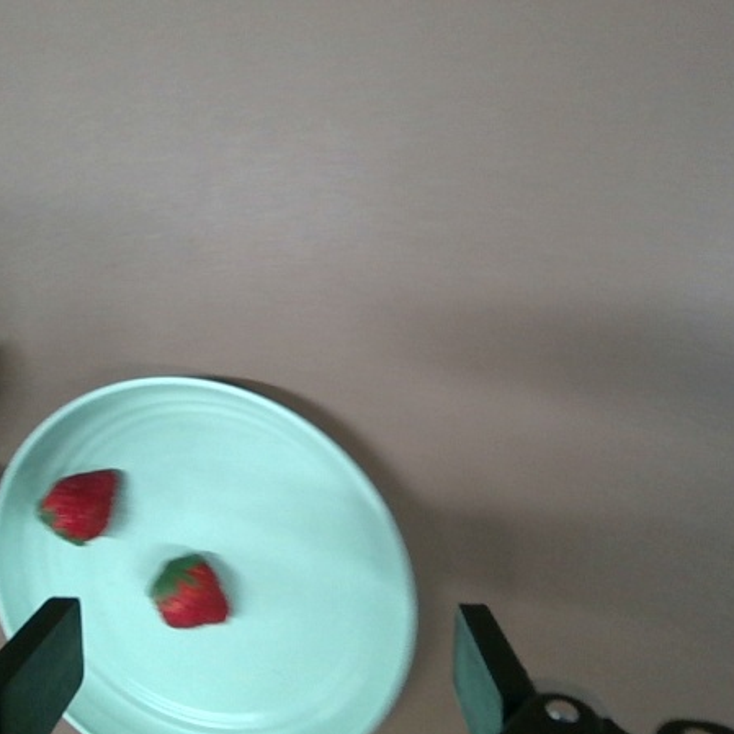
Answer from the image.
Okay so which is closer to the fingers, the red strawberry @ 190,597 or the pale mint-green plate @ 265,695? The red strawberry.
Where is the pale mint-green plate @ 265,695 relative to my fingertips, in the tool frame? 1.1 cm left, then 9.2 cm down, then 13.2 cm forward.
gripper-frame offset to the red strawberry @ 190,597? 4.2 cm left, then 3.4 cm down, then 10.8 cm forward.
